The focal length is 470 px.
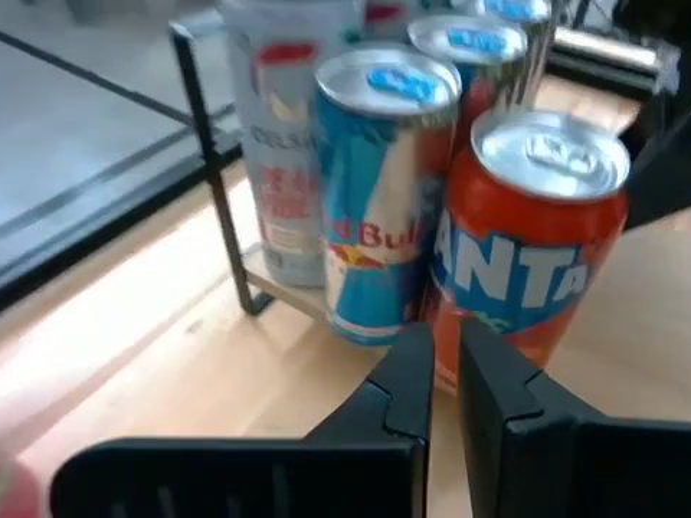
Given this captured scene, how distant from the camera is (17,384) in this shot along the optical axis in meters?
0.289

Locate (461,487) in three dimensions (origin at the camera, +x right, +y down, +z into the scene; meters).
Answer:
(0.061, 0.120, 0.238)

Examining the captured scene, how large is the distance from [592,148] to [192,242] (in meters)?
0.299

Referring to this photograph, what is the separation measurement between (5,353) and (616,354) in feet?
1.192

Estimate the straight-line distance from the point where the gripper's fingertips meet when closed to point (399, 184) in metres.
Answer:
0.082

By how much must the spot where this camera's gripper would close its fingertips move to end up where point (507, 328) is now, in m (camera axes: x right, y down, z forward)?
(0.045, 0.008, 0.076)

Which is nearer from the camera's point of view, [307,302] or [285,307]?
[307,302]

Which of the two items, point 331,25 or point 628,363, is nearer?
point 331,25

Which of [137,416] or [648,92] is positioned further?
[648,92]

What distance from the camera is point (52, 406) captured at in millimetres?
279

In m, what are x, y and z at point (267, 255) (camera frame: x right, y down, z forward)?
(-0.044, -0.002, 0.271)

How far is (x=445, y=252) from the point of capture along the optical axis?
0.187m

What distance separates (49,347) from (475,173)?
0.286 meters

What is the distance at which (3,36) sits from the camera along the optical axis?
2.876 metres

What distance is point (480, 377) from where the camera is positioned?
74 millimetres

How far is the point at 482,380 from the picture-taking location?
0.236 ft

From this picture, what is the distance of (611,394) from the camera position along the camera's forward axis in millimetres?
226

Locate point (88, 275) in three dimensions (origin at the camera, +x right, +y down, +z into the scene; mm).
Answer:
(-183, 12, 350)

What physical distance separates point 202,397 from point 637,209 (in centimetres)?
25.0

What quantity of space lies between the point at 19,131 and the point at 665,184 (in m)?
2.556

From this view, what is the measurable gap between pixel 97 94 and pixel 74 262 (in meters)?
2.423

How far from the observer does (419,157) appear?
16.8 centimetres

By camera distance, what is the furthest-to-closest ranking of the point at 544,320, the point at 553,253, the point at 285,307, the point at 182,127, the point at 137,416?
the point at 182,127
the point at 285,307
the point at 137,416
the point at 544,320
the point at 553,253

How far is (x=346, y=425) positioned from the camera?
2.38 inches

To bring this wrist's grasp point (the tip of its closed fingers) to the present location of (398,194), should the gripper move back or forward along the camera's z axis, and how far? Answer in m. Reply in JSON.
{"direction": "forward", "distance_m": 0.069}

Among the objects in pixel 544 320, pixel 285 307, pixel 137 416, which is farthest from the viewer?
pixel 285 307

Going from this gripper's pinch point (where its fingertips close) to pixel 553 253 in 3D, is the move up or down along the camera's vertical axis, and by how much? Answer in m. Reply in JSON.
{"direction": "up", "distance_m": 0.022}
